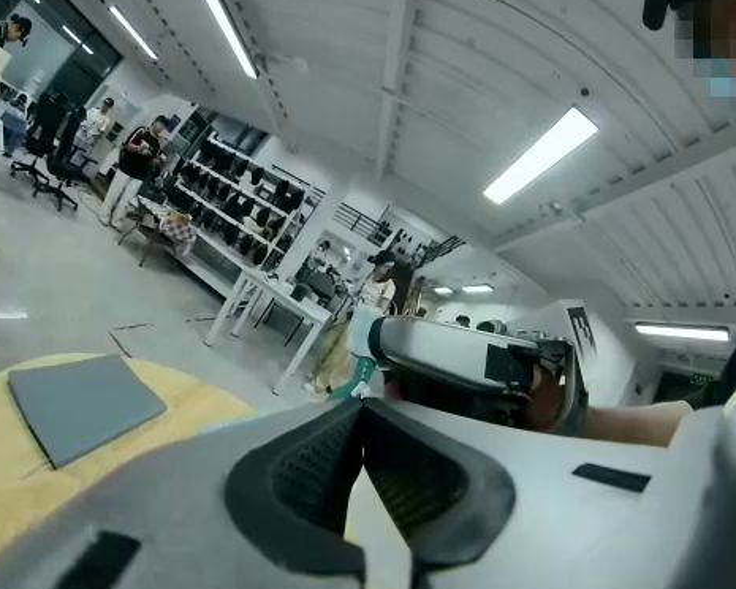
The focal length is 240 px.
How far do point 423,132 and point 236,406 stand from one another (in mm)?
2851

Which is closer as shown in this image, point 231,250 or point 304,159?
point 231,250

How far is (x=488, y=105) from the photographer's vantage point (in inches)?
60.07

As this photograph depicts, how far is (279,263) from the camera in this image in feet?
11.231

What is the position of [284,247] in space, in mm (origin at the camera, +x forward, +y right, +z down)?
(3409, -1258, -697)

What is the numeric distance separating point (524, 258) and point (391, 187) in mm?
2388

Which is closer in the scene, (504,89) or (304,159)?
(504,89)

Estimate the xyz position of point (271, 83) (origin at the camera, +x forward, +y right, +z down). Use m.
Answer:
(2.510, -1.351, -2.985)

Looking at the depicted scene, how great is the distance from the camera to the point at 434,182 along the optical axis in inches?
121.87

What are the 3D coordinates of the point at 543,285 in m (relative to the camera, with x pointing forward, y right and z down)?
(3.467, 2.904, -0.112)

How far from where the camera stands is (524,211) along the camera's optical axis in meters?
2.498

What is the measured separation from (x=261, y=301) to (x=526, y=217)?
3.610 m

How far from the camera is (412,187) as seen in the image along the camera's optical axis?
3.437 metres

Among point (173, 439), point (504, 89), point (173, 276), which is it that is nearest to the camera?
point (173, 439)

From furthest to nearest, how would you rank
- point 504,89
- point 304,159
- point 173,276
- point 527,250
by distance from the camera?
1. point 304,159
2. point 527,250
3. point 173,276
4. point 504,89

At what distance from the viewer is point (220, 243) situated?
2.810m

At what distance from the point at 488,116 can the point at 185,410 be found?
8.422 feet

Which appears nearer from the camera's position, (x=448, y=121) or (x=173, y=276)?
(x=448, y=121)

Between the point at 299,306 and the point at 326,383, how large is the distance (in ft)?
3.550

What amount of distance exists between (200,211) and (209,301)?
136.6cm

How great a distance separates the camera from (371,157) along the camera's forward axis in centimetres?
334.3

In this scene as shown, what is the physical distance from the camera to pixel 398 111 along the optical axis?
7.036 ft

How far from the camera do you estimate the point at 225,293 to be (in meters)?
2.850
